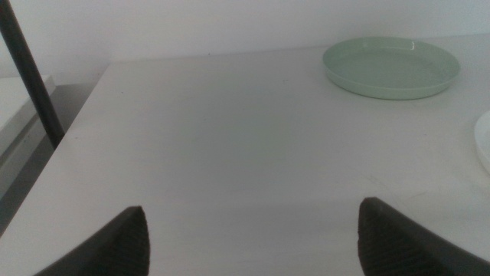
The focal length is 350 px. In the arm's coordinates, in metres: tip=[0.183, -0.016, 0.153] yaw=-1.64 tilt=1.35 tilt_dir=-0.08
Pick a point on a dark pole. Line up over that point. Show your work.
Dark pole: at (12, 34)
Going straight down, the gripper lands: below the picture
Error right in the picture ≈ -0.235 m
Error up in the picture ≈ 0.270 m
Picture right, in the arm's axes = (cos(yaw), sin(yaw)) = (cos(-1.64), sin(-1.64)) = (-0.069, -0.998)
Picture up, in the arm's axes = (-sin(yaw), cos(yaw)) = (0.998, -0.069)
Move = error right × picture right + error up × picture up = -0.235 × (-0.069, -0.998) + 0.270 × (0.998, -0.069) = (0.286, 0.216) m
Target = tip + move = (0.183, -0.016) + (0.286, 0.216) = (0.469, 0.200) m
Distance to move = √(0.286² + 0.216²) = 0.358 m
Already lined up (within 0.02 m)? 0.358 ≥ 0.02, so no
